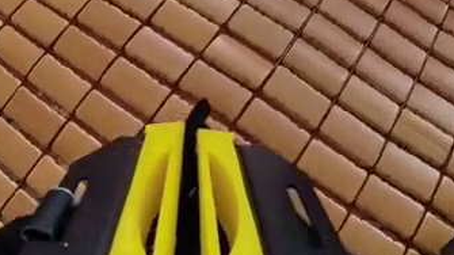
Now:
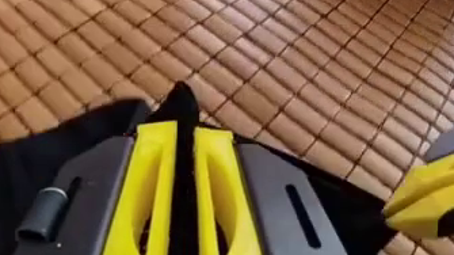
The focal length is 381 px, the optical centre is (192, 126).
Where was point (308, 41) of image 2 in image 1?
[327, 16]
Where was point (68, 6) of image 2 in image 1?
out of view
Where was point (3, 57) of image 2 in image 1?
out of view
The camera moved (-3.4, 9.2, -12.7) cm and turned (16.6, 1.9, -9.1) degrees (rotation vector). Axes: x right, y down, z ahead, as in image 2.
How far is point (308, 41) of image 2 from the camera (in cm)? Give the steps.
In image 1: (327, 16)
Lens distortion: too large to triangulate
Depth ≈ 34.9 cm
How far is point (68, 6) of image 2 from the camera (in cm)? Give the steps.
In image 1: out of view, so can't triangulate
Depth ≈ 34.7 cm
